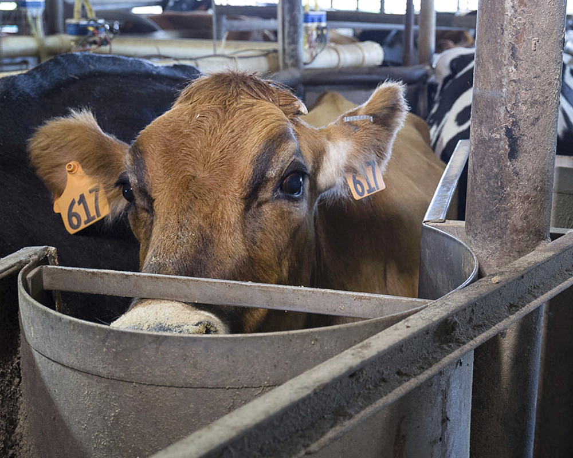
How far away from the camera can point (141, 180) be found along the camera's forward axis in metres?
1.93

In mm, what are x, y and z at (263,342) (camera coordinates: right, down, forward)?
(-33, 163, 957)

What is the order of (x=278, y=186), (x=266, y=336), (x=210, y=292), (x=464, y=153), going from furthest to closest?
(x=464, y=153) → (x=278, y=186) → (x=210, y=292) → (x=266, y=336)

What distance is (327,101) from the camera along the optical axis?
4133 mm

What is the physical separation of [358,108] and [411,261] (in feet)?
2.68

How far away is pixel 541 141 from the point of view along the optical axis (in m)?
1.44

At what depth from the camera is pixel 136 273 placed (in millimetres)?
1309

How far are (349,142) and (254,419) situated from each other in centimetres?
169

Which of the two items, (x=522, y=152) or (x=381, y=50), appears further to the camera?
(x=381, y=50)

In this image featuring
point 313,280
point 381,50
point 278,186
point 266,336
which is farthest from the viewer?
point 381,50

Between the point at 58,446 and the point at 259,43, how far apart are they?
556cm

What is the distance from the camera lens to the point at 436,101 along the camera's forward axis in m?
5.47

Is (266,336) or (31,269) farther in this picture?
(31,269)

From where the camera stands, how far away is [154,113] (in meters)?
3.36

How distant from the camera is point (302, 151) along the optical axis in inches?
83.7

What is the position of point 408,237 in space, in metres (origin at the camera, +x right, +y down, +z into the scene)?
(0.54, 0.04, 2.96)

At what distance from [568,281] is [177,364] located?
2.56ft

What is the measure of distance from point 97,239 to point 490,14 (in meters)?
1.90

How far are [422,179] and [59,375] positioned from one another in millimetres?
2744

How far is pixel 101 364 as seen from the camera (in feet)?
3.29

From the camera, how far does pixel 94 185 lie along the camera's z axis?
247cm

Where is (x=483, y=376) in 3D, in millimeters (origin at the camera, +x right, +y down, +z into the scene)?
(431, 325, 1454)

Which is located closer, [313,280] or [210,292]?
[210,292]
